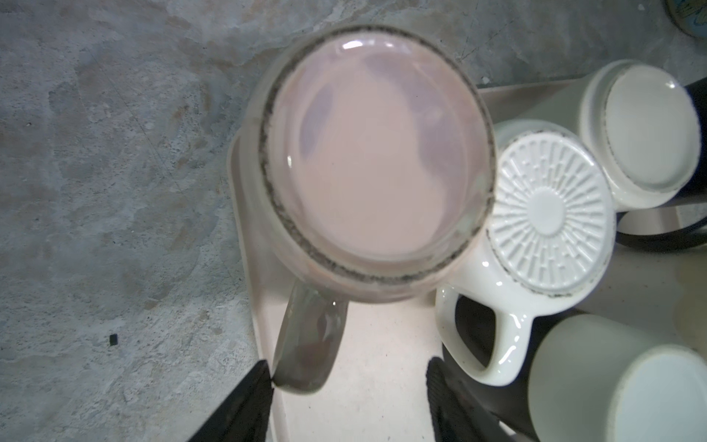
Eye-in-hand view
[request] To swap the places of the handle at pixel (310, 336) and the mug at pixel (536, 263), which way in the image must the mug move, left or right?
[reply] Left
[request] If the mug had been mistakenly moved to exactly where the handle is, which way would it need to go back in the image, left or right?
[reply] Right
